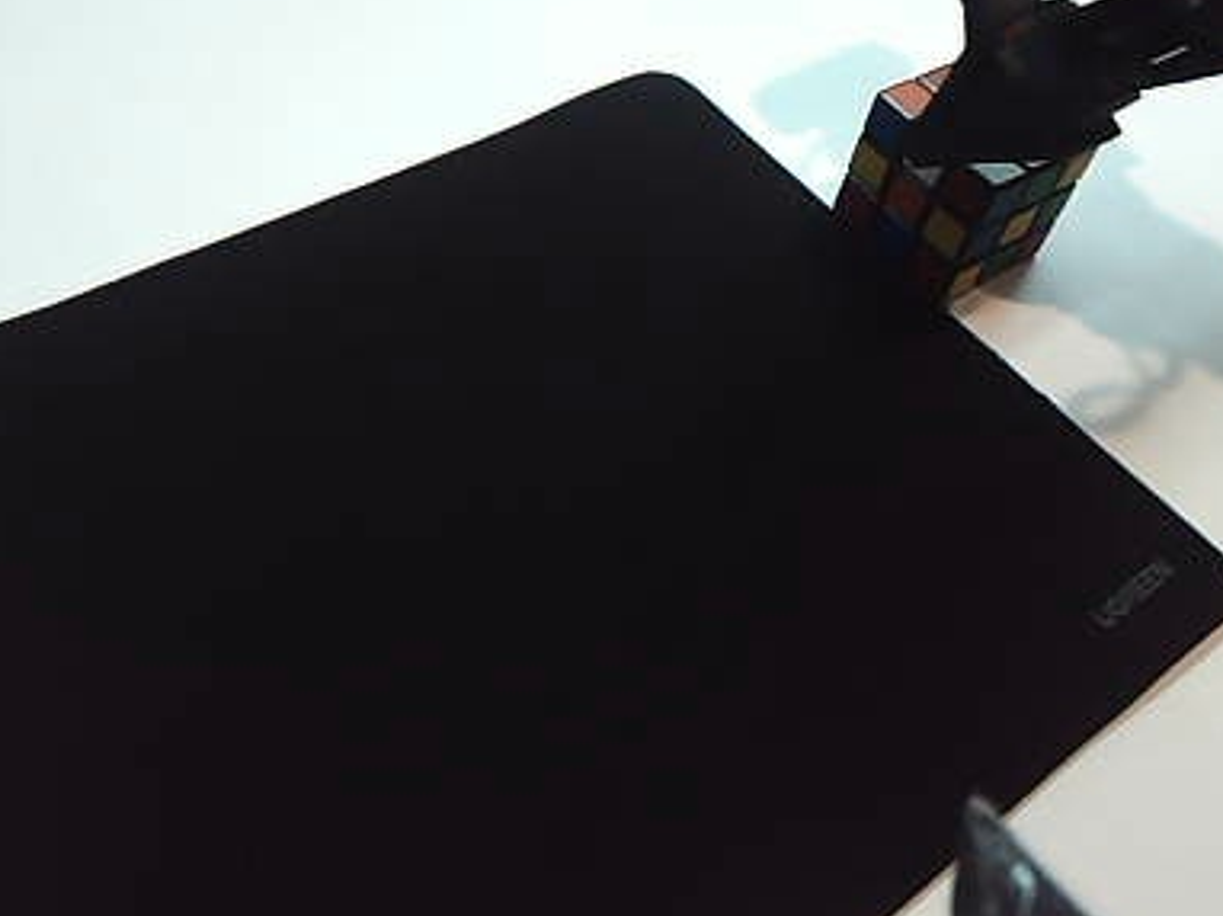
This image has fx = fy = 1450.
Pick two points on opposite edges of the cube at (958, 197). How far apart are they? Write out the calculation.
True span ≈ 7.9 cm
Edge pixels: (859, 142), (1041, 243)
Span in pixels = sqrt((1041 - 859)^2 + (243 - 142)^2) = 208 px
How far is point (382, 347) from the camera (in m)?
0.462
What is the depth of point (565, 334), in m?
0.478
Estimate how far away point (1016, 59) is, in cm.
41.2
